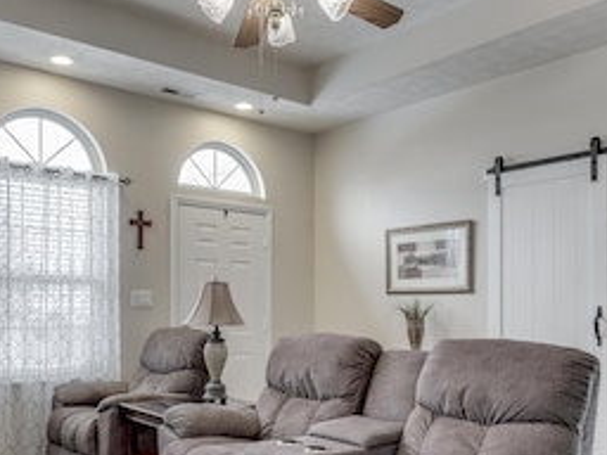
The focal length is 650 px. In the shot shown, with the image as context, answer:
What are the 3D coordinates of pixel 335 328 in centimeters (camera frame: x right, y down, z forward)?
(30, 99, 616)

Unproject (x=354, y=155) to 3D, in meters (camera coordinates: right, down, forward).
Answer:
(0.46, -0.63, 6.18)

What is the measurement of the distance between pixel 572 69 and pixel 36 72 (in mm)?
3757

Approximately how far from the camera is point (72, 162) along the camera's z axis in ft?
16.5

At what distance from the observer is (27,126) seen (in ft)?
16.0

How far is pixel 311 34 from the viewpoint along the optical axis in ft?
16.5

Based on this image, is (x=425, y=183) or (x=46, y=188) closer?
(x=46, y=188)

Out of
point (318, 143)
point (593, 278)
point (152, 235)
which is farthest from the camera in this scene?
point (318, 143)

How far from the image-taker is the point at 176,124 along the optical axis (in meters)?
5.57

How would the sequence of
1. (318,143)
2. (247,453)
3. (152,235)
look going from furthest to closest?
(318,143)
(152,235)
(247,453)

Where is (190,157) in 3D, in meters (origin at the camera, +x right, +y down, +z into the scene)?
(-0.97, -0.56, 5.67)

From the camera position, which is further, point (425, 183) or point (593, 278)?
point (425, 183)

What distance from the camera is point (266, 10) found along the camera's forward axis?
291 centimetres

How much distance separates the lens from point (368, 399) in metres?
3.23

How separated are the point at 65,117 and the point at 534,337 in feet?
12.5

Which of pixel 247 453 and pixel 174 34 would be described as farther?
pixel 174 34

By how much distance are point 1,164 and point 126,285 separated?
1.26 meters

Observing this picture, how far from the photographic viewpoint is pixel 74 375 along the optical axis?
4.63 meters

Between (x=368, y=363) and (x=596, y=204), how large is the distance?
2062 millimetres

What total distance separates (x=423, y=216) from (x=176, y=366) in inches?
94.2

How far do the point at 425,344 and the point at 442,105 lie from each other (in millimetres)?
1948

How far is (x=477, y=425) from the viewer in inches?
103

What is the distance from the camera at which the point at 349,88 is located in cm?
538
